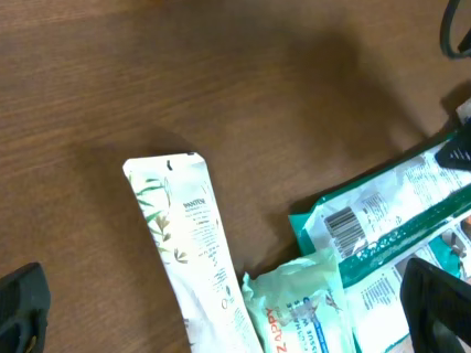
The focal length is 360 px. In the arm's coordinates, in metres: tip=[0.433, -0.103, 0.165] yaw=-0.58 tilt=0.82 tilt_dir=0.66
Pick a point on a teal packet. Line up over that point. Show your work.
Teal packet: pixel (450, 216)
Where the gripper would land: (144, 271)
Error right in the picture ≈ 0.280 m
Error up in the picture ≈ 0.051 m
Picture right, in the arm's axes = (cos(yaw), sin(yaw)) = (cos(-0.58), sin(-0.58)) = (0.836, -0.548)
Picture up, in the arm's axes = (-sin(yaw), cos(yaw)) = (0.548, 0.836)
Move = error right · picture right + error up · picture up = 0.280 · (0.836, -0.548) + 0.051 · (0.548, 0.836) = (0.262, -0.111) m
Target = tip + move = (0.433, -0.103) + (0.262, -0.111) = (0.695, -0.214) m
Distance to move = √(0.262² + (-0.111)²) = 0.285 m
Already lined up (within 0.02 m)? 0.285 ≥ 0.02, so no
